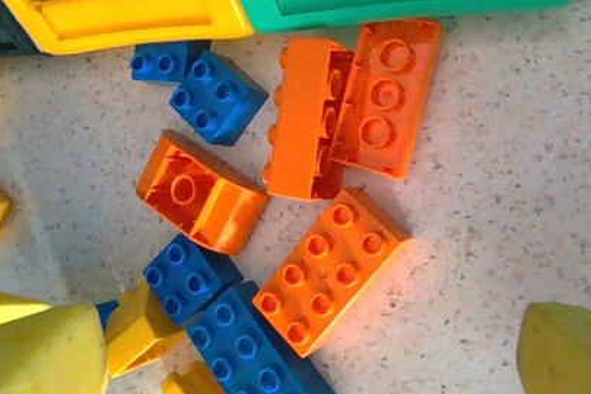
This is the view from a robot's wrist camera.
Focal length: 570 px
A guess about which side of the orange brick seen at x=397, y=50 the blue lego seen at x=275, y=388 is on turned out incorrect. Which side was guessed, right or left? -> Right.
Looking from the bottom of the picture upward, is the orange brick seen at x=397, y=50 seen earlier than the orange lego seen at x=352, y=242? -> No.
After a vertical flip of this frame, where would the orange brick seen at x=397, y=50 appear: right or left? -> Right.
